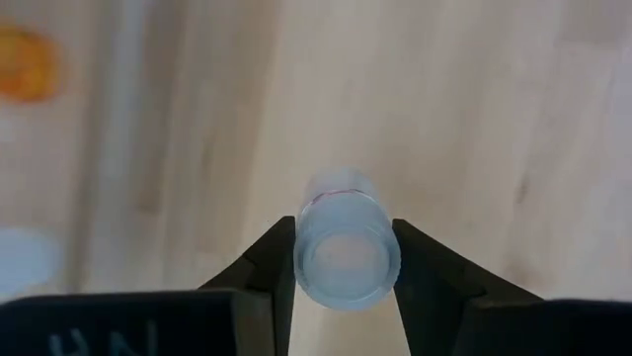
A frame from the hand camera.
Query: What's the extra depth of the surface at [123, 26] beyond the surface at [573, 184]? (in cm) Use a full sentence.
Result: Behind the surface at [573, 184], at a greater camera distance, sits the surface at [123, 26], by 6.1 cm.
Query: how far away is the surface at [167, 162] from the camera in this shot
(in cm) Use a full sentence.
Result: The surface at [167, 162] appears at a camera distance of 32.2 cm.
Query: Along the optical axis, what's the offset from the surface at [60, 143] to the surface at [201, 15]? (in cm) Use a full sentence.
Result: The camera's distance to the surface at [201, 15] is greater than its distance to the surface at [60, 143] by 13.7 cm.
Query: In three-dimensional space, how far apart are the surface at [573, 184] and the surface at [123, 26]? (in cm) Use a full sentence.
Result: Between the surface at [573, 184] and the surface at [123, 26], the distance is 44.2 cm.
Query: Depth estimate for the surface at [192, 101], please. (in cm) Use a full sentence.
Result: The depth of the surface at [192, 101] is 31.4 cm.
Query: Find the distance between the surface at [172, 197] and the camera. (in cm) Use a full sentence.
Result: Seen from the camera, the surface at [172, 197] lies at a depth of 32.4 cm.
